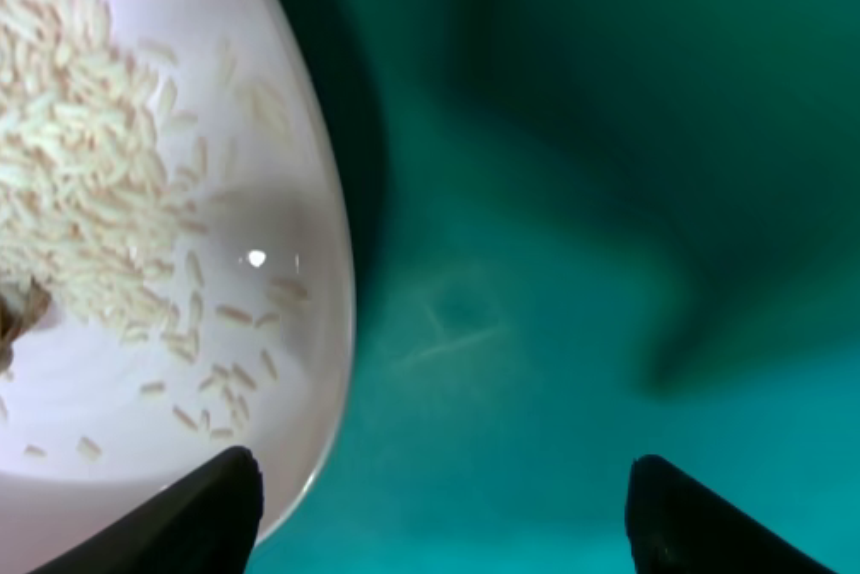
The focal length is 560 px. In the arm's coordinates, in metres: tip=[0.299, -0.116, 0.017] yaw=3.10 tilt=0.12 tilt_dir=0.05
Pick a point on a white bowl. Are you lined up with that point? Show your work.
White bowl: at (2, 508)
Spot straight below the gripper: (452, 399)
Error right in the image ≈ -0.113 m
Error up in the image ≈ -0.042 m
Image right, in the arm's axes = (cos(yaw), sin(yaw)) = (cos(3.10), sin(3.10)) = (-0.999, 0.042)
Image up, in the arm's axes = (-sin(yaw), cos(yaw)) = (-0.042, -0.999)
Move = error right × image right + error up × image up = -0.113 × (-0.999, 0.042) + (-0.042) × (-0.042, -0.999) = (0.115, 0.037) m
Goal = tip + move = (0.299, -0.116) + (0.115, 0.037) = (0.414, -0.079) m
Distance to move = √(0.115² + 0.037²) = 0.121 m
Lined up (within 0.02 m)? 0.121 ≥ 0.02, so no
